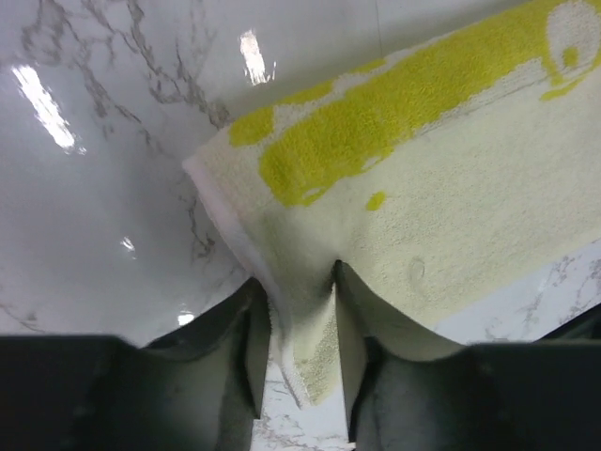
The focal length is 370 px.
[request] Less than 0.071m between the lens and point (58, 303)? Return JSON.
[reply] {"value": false}
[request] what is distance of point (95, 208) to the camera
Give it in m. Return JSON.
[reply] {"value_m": 0.114}
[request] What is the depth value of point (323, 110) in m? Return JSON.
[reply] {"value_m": 0.113}
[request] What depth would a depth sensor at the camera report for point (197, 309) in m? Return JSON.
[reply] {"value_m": 0.147}
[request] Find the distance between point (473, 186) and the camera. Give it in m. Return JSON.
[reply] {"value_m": 0.153}
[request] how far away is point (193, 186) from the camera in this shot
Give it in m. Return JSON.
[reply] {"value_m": 0.123}
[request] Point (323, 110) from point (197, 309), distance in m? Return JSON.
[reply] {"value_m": 0.091}
